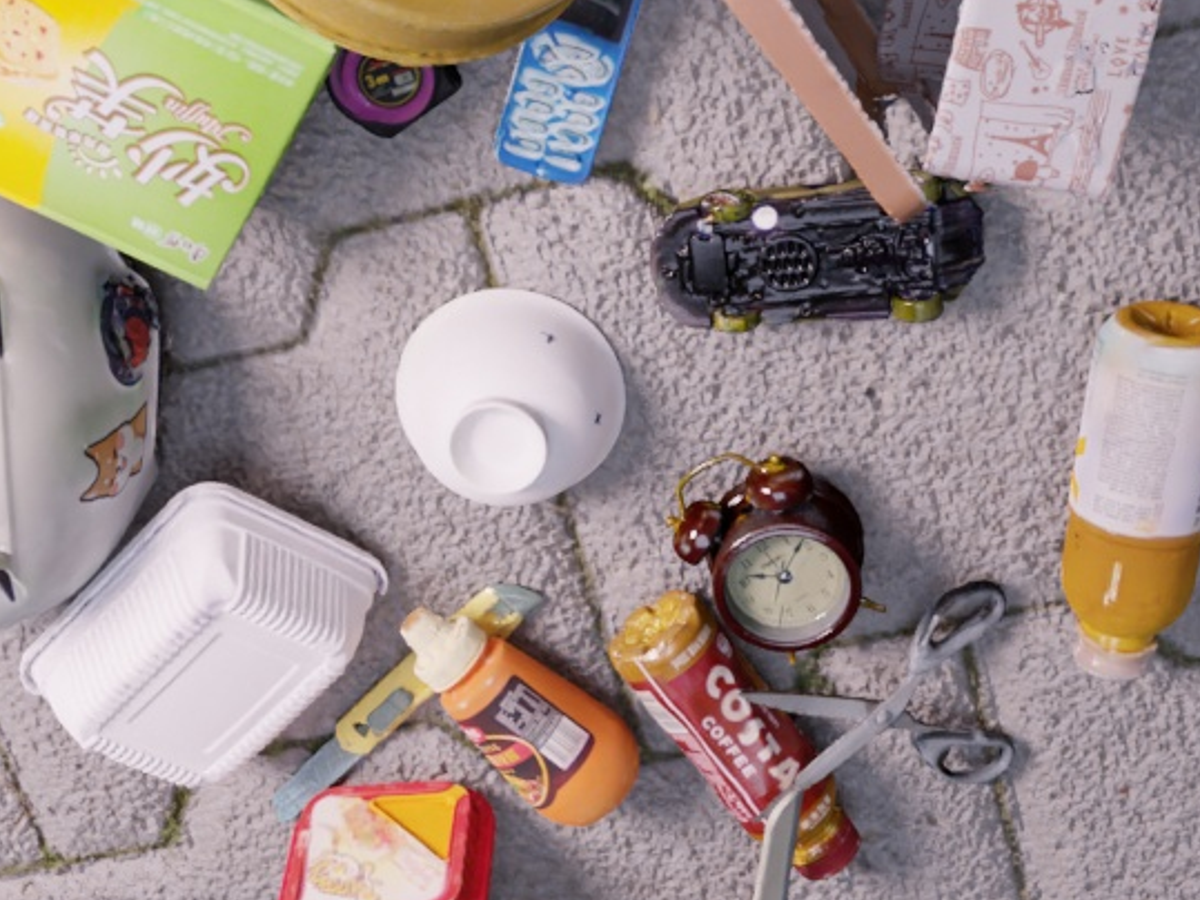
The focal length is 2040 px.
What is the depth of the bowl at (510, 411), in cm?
101.7
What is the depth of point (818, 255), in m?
0.950
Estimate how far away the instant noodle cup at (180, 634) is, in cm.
107.2
